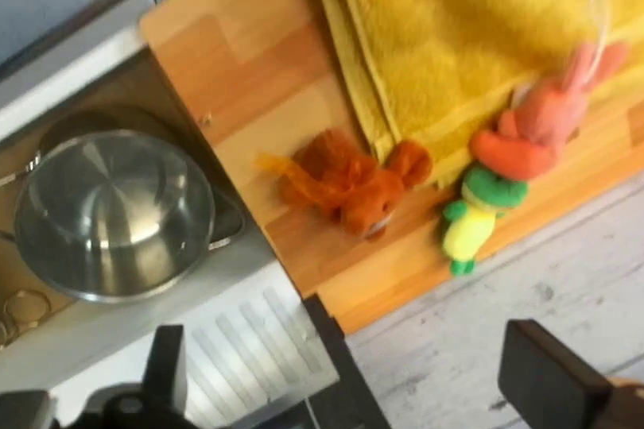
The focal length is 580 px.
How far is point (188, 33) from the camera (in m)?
0.300
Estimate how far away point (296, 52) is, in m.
0.312
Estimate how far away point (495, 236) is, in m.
0.387
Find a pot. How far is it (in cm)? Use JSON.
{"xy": [114, 217], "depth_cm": 42.8}
